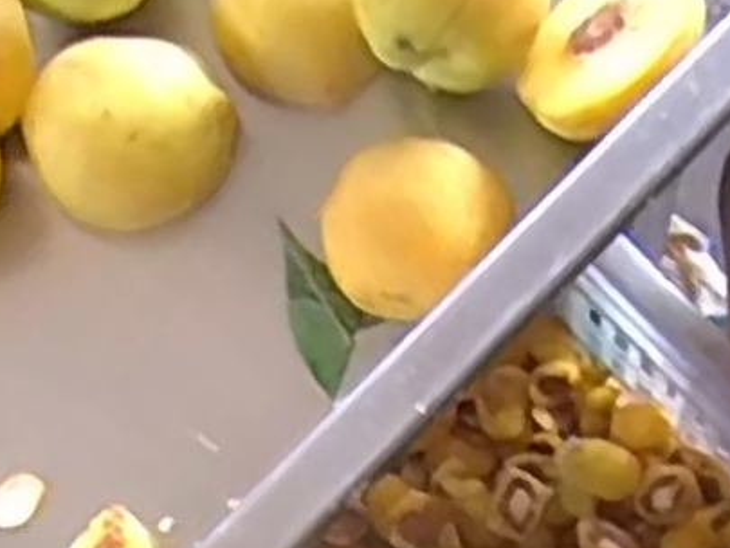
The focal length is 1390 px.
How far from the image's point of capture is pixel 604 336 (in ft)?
2.159

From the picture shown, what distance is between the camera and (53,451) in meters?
0.459

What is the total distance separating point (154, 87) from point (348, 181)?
69mm

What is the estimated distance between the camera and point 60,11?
18.95 inches

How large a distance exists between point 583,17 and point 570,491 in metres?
0.266

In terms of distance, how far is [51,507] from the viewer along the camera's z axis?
45.1 centimetres

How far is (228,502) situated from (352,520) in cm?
26.3

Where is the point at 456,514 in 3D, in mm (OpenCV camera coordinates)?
(44, 117, 667)

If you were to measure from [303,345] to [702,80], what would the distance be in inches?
6.09

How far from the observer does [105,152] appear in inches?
18.12

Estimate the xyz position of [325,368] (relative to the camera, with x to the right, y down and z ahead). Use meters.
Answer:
(-0.013, 0.031, 0.462)

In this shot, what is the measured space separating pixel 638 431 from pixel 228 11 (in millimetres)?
298

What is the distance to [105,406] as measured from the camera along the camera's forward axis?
1.525 ft

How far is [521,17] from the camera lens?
449 millimetres

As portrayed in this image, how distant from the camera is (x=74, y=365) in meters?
0.470

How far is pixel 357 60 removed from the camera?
1.591 ft

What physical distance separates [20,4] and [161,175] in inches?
2.91

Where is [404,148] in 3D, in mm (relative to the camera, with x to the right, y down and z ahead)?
(13, -40, 458)
